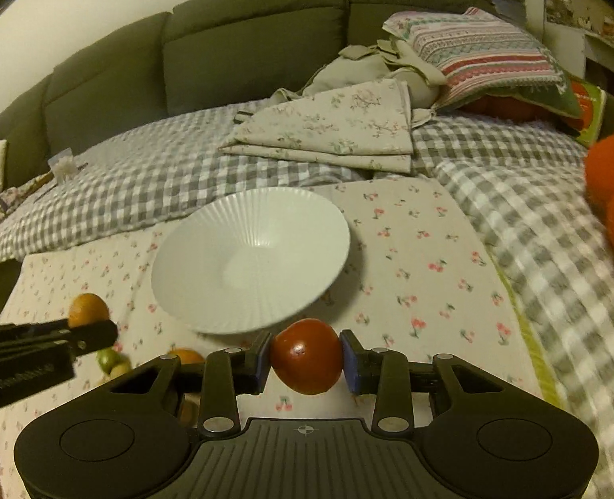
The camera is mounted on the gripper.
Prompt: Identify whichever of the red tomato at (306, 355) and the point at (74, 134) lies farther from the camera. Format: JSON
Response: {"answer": "point at (74, 134)"}

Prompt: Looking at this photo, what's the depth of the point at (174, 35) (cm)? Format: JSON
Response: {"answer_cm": 72.8}

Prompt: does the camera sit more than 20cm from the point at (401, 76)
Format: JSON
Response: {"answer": true}

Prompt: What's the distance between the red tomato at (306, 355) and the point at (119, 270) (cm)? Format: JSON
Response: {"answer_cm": 36.4}

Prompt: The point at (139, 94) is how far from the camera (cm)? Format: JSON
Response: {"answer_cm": 77.8}

